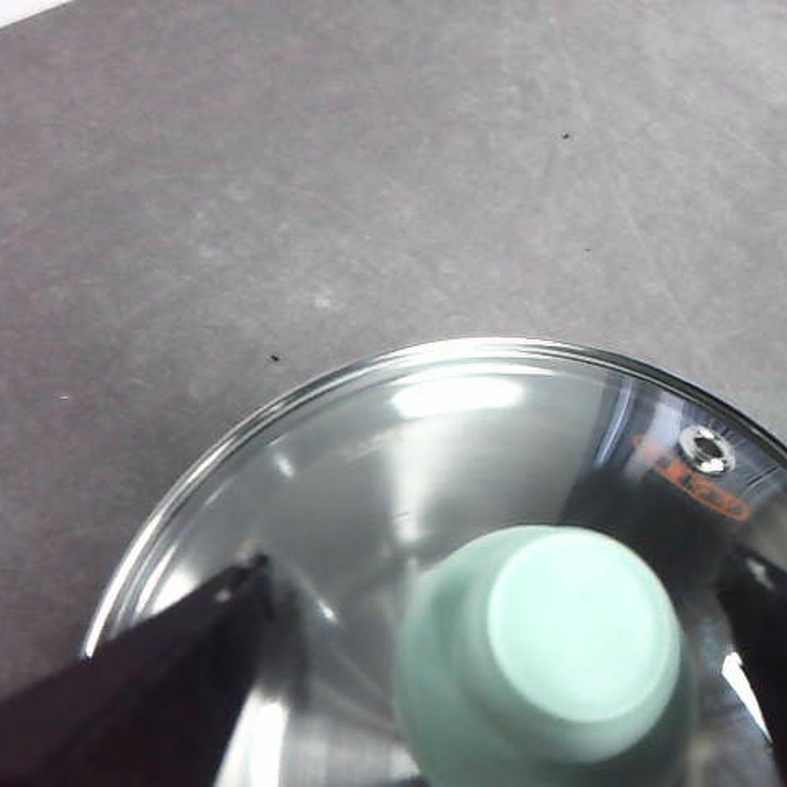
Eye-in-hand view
> How much more forward travel do the fingers need to be level with the lid located at (415, 451) in millimetres? Answer in JSON.
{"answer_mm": 38}
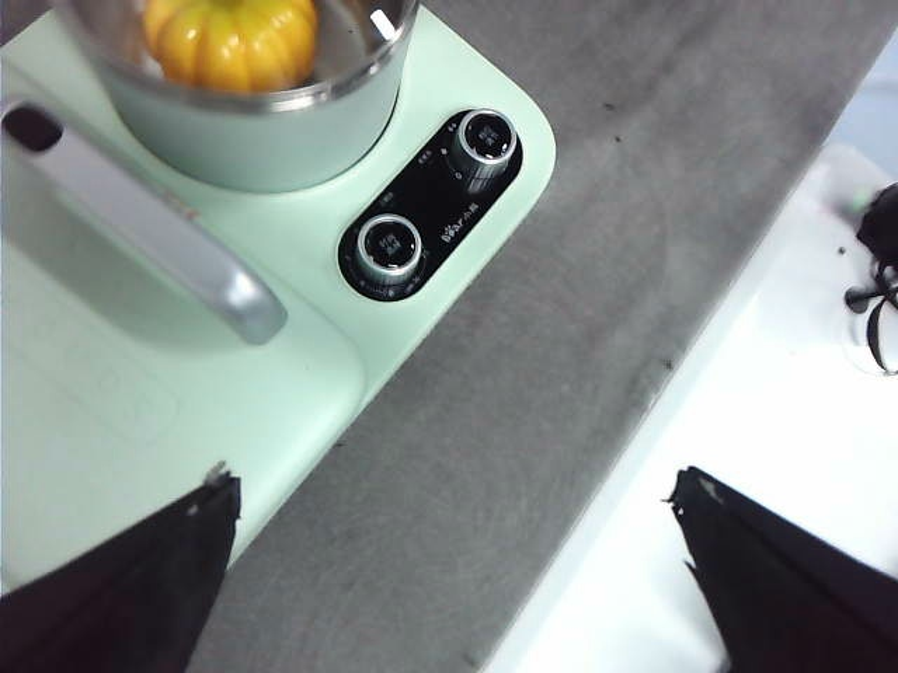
> How much more forward travel do the fingers need to be level with the yellow pumpkin in millimetres? Answer in JSON.
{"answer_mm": 205}
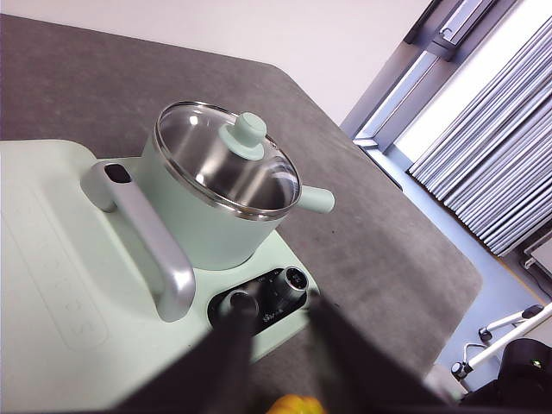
> How much more forward travel do the fingers need to be level with the knob located at (290, 282) in millimetres? Answer in JSON.
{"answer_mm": 253}
